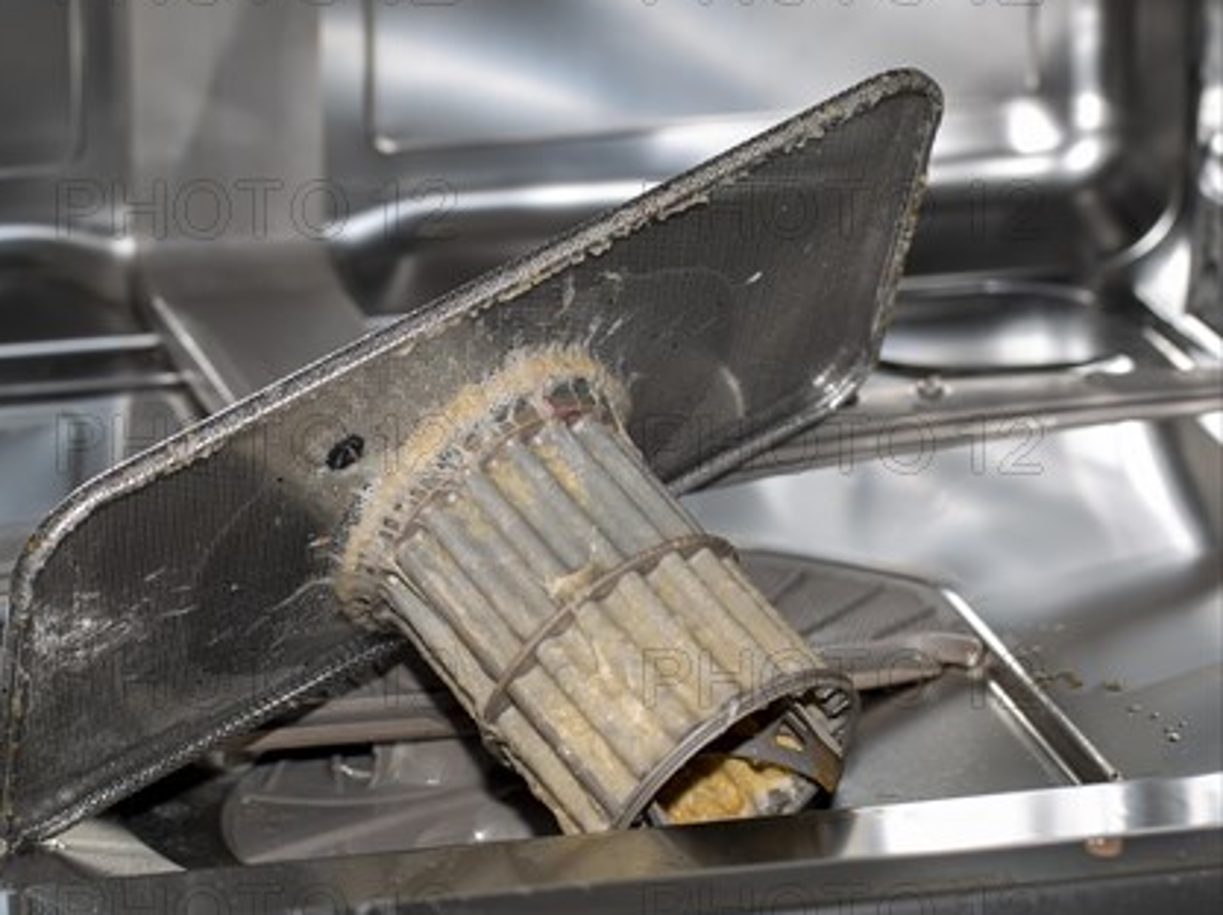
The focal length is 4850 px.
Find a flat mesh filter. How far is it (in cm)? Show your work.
Pixel: (294, 458)
Endpoints: (4, 714), (937, 115)
Apparent size = √((937 - 4)² + (714 - 115)²) = 1109 px
Real size ≈ 20.8 cm
Distance from the camera = focal length · real size / apparent size = 4850 · 20.8 / 1109 = 91.0 cm
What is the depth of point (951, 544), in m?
1.072
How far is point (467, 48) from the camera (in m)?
1.184
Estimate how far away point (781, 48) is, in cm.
119.8
